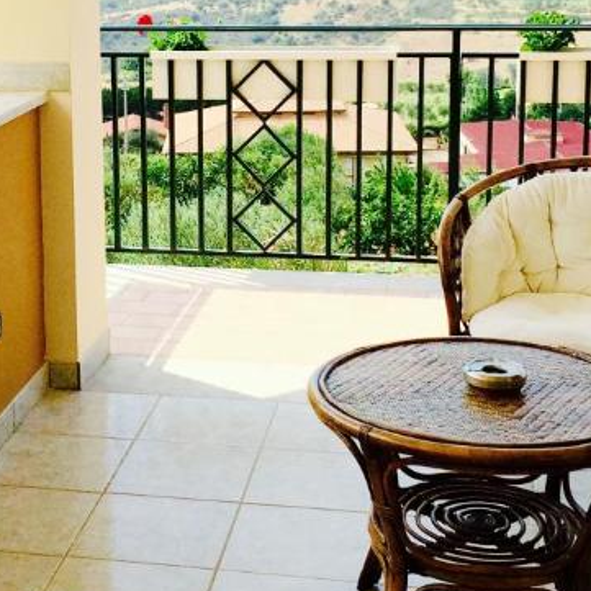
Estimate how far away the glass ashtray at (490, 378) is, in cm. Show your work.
Endpoints: (463, 374), (526, 378)
True size ≈ 13.0 cm
Size in the image = sqrt((526 - 463)^2 + (378 - 374)^2) = 63 px
Focal length ≈ 1270 px
Distance = focal length * true size / size in the image = 1270 * 13.0 / 63 = 262.1 cm
